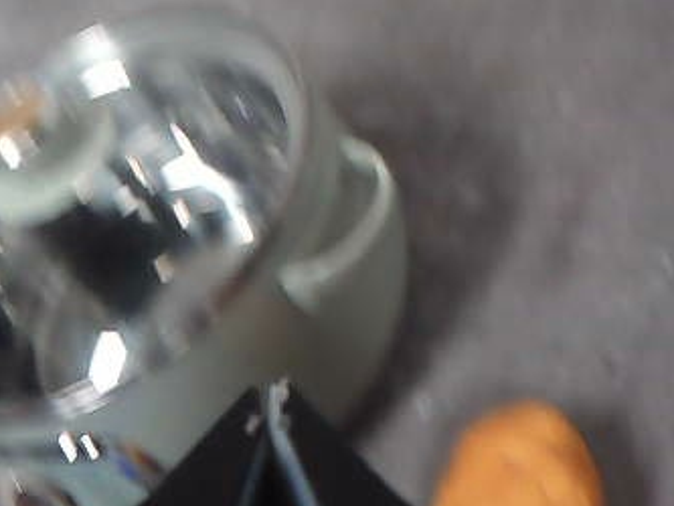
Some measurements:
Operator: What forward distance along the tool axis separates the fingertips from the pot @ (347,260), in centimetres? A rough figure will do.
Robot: 22
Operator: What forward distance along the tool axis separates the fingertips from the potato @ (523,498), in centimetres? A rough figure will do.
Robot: 17
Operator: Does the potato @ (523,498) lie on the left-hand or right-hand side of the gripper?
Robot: right
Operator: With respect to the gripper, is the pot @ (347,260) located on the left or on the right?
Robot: right
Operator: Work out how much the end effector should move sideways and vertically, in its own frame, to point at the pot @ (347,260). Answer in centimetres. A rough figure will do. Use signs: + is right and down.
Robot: (3, 7)
